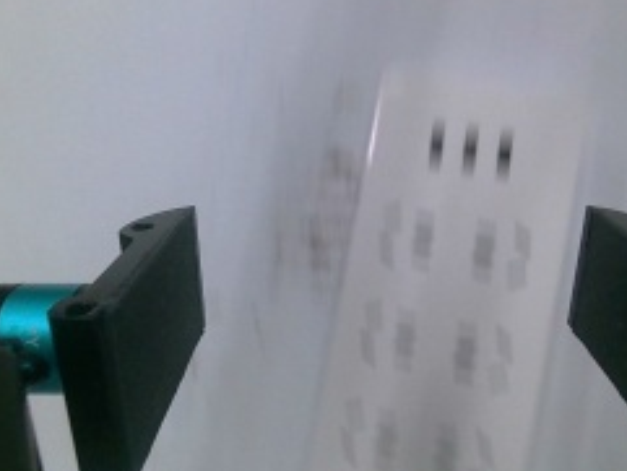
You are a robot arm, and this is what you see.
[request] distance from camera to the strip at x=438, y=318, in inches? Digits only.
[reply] 9.3
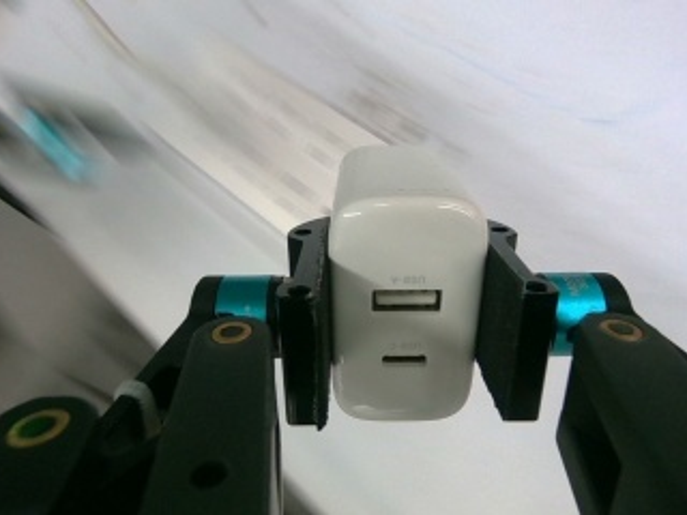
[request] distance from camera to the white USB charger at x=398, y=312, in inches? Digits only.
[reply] 3.9
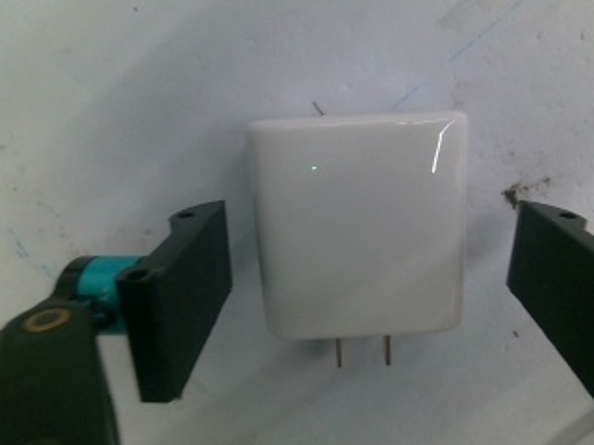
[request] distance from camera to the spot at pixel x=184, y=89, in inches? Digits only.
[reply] 4.2
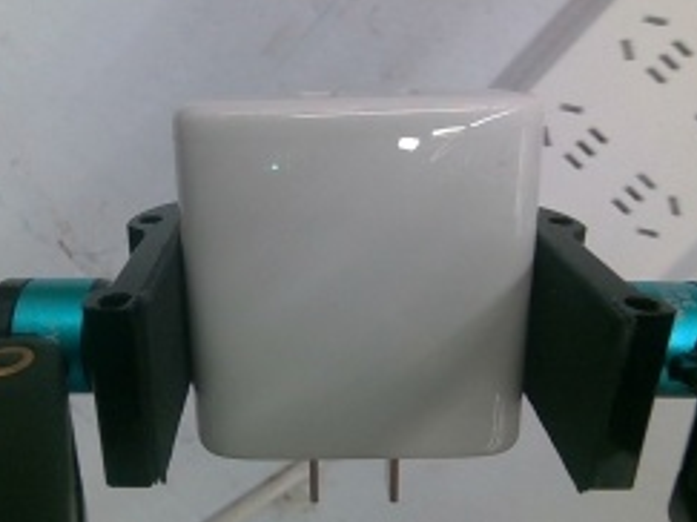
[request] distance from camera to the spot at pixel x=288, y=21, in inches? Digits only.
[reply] 10.2
